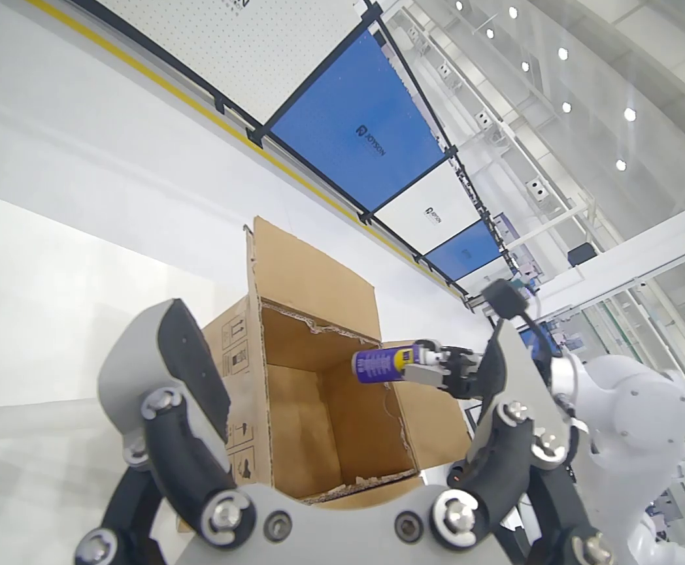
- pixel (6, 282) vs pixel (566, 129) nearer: Pixel (6, 282).
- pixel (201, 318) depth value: 497 millimeters.
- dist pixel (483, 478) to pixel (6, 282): 475 millimeters.
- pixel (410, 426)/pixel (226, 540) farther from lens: Pixel (410, 426).
